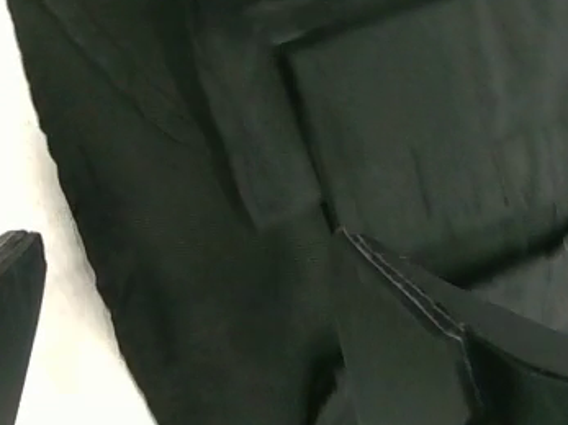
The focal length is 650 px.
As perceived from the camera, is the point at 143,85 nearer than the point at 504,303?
Yes

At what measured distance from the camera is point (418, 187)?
19.1 centimetres

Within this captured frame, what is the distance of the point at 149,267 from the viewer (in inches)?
7.14

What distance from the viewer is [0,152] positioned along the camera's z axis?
165 millimetres

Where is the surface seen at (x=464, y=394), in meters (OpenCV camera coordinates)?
(0.021, 0.022, 0.084)

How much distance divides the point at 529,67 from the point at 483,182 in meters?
0.04

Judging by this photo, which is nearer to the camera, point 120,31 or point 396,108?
point 120,31

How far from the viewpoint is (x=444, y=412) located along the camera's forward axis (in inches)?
3.58

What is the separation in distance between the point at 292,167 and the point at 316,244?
0.96 inches

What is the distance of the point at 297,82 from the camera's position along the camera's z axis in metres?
0.17

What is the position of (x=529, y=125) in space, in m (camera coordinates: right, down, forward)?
(0.070, -0.026, 0.197)

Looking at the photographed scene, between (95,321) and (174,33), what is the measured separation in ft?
0.29

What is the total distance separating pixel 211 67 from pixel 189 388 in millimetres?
97

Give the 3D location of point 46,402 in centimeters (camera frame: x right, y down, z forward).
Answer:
(-7.2, 5.8, 19.1)

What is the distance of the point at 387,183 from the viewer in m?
0.19

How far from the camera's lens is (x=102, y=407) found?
197mm

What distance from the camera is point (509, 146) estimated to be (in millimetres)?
197

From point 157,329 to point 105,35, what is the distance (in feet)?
0.28

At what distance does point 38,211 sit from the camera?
0.17 metres

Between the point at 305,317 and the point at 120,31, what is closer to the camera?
the point at 120,31

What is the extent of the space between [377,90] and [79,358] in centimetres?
11.6
